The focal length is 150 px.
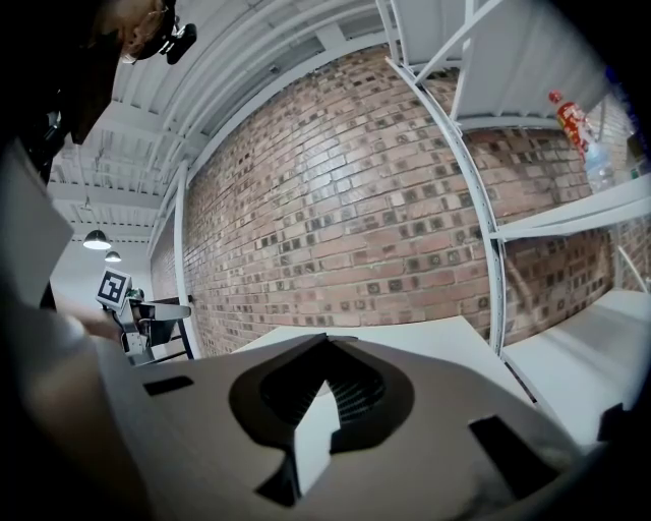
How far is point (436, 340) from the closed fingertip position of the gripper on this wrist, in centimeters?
43.5

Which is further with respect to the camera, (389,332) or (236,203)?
(236,203)

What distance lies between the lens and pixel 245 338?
3.005 feet

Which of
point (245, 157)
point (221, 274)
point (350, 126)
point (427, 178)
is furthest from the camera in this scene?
point (221, 274)

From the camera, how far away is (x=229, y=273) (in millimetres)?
975

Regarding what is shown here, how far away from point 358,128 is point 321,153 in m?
0.204

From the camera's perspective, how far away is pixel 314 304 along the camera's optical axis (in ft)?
2.197

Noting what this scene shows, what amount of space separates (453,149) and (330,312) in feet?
2.592

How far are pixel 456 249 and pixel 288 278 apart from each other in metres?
0.708

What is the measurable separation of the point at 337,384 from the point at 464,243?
583mm

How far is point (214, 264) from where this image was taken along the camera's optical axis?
3.562ft

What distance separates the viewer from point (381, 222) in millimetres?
542

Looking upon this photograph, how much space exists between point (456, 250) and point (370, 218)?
32.7 centimetres

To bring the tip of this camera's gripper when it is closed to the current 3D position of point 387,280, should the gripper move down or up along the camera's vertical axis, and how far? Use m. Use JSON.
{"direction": "down", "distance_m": 0.032}

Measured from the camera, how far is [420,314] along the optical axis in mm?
483

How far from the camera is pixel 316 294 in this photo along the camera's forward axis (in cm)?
66.5

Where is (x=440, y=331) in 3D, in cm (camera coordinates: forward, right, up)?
(37.9, 35.0, -22.7)

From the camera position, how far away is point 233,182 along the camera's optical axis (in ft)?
3.168

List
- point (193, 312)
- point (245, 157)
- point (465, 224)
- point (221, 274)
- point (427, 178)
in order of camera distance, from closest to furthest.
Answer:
point (465, 224)
point (427, 178)
point (245, 157)
point (221, 274)
point (193, 312)

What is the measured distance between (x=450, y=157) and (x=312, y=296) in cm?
79.8

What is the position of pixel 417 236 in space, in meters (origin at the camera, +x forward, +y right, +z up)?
(0.489, 0.318, 0.072)

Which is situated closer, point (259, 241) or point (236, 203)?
point (259, 241)

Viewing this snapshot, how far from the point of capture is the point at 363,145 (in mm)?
560

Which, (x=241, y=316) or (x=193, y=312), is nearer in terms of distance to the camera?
(x=241, y=316)

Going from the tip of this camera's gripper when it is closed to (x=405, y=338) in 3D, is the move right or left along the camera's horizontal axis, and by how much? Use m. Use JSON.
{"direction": "right", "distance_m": 0.249}

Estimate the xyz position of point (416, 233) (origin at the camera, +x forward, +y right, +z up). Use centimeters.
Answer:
(49.0, 31.5, 8.3)

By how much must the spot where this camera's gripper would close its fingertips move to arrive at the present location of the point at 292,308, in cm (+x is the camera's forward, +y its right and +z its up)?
(61.9, -16.1, -20.2)
